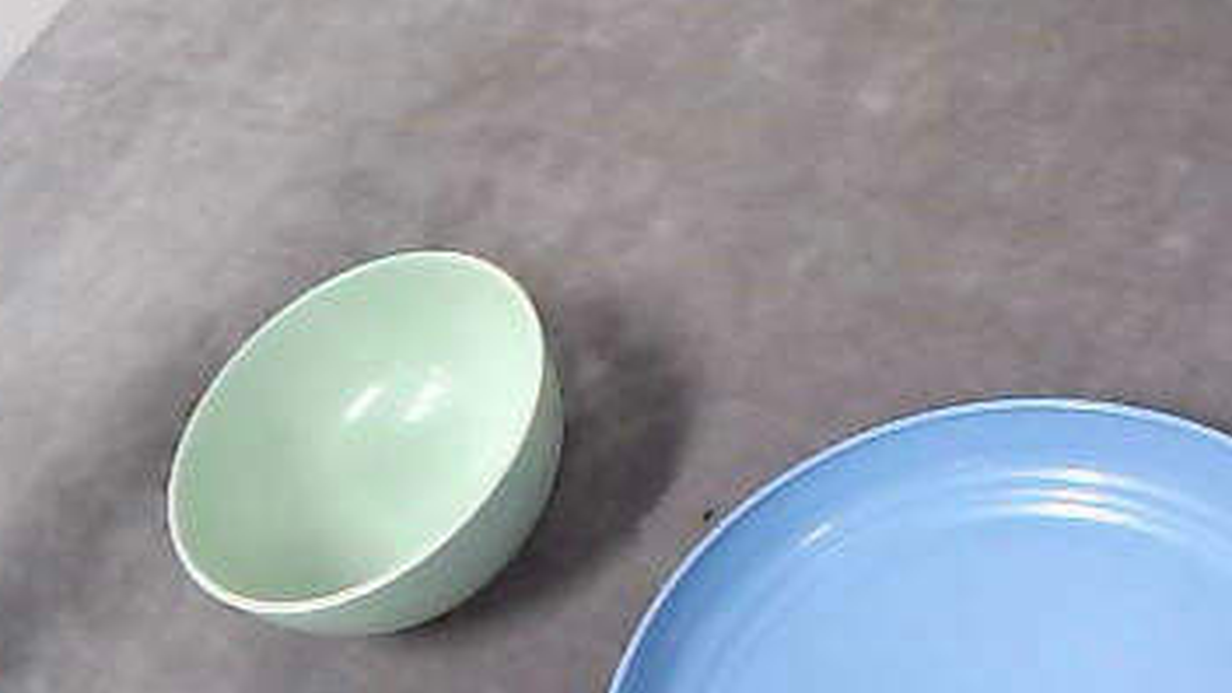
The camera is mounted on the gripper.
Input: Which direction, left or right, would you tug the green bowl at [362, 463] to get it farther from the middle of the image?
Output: left
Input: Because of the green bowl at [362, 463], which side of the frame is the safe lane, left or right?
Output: right
